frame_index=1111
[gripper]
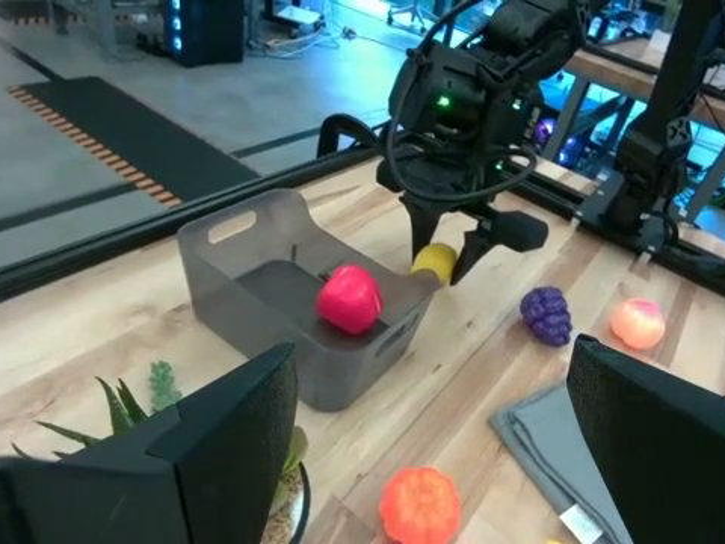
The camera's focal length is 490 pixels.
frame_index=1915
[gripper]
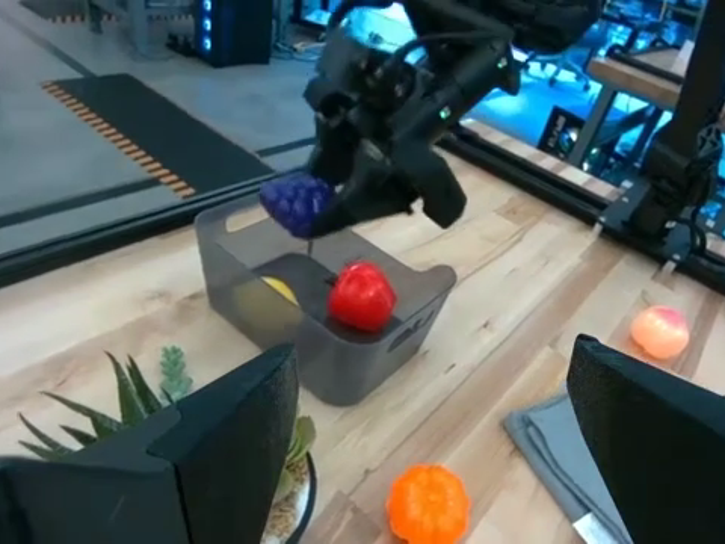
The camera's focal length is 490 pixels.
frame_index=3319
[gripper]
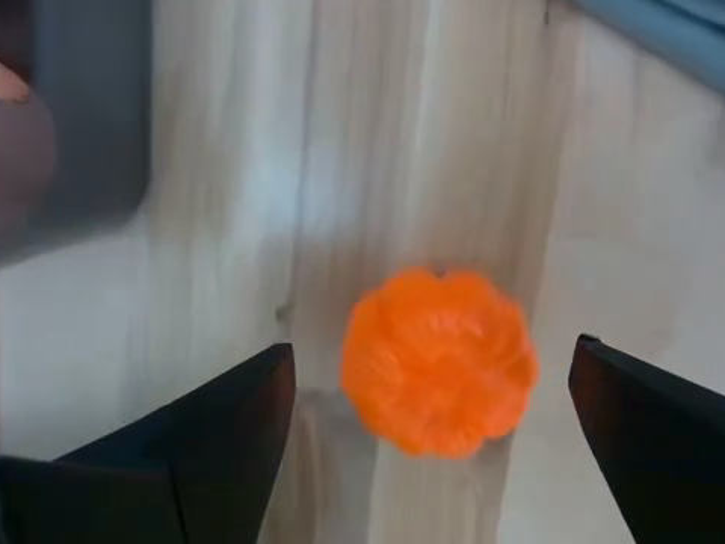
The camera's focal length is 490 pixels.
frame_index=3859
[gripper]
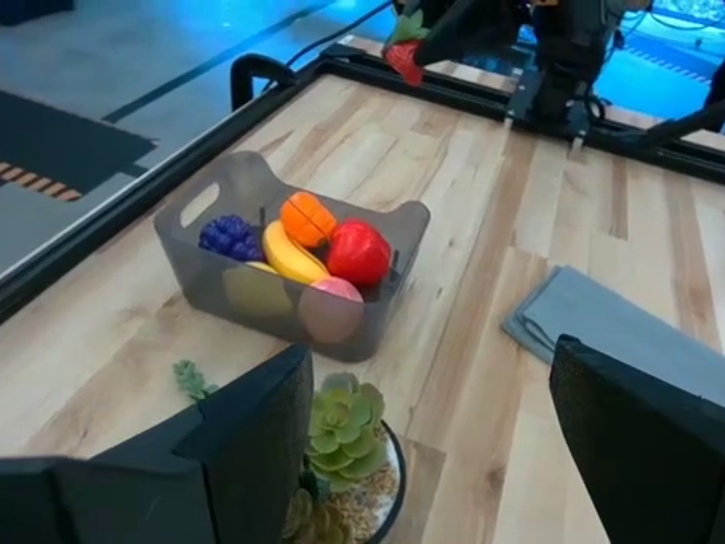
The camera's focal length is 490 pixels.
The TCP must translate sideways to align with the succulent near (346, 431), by 3.2 centimetres to the left.
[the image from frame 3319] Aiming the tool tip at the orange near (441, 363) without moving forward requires 0.3 centimetres to the right and 0.3 centimetres down.
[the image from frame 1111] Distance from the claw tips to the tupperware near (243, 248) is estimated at 40.4 centimetres.
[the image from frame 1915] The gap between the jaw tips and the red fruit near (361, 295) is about 31.3 centimetres.
